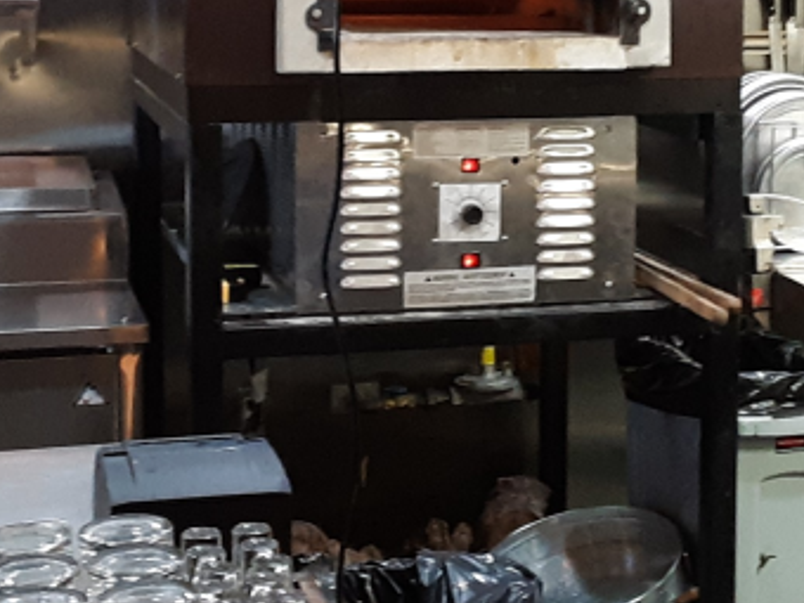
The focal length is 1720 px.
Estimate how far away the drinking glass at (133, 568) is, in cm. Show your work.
Edge pixels: (85, 570), (181, 559)
Actual size ≈ 8.5 cm
Apparent size = √((181 − 85)² + (570 − 559)²) = 97 px
Distance = focal length × actual size ÷ apparent size = 1720 × 8.5 ÷ 97 = 150.7 cm
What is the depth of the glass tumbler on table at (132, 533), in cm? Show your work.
Edge pixels: (78, 536), (174, 529)
Actual size ≈ 8.9 cm
Apparent size = √((174 − 78)² + (536 − 529)²) = 96 px
Distance = focal length × actual size ÷ apparent size = 1720 × 8.9 ÷ 96 = 159.5 cm
